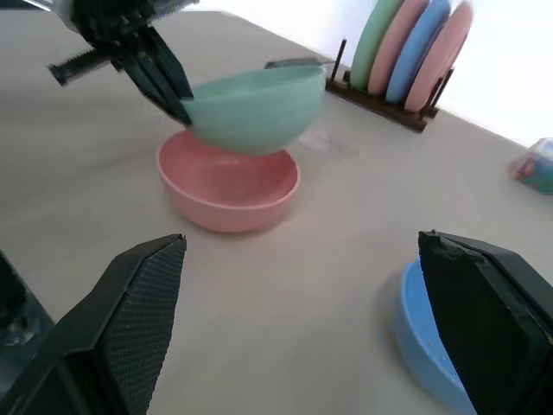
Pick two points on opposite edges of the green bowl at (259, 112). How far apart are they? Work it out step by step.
True size: about 10.2 cm
Opposite edges: (194, 126), (319, 100)
Size in pixels = sqrt((319 - 194)^2 + (126 - 100)^2) = 128 px
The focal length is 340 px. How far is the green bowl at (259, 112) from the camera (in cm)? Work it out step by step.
Depth = focal length * true size / size in pixels = 340 * 10.2 / 128 = 27.1 cm
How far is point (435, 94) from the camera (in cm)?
59.9
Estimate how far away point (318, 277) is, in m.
0.30
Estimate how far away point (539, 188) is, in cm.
52.7
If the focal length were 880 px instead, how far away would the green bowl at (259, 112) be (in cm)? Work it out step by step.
Depth = focal length * true size / size in pixels = 880 * 10.2 / 128 = 70.1 cm
